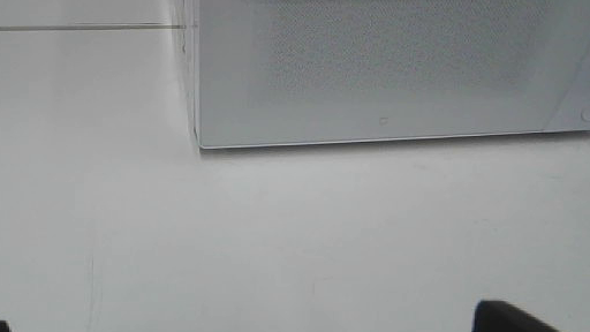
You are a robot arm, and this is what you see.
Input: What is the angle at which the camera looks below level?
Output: about 42°
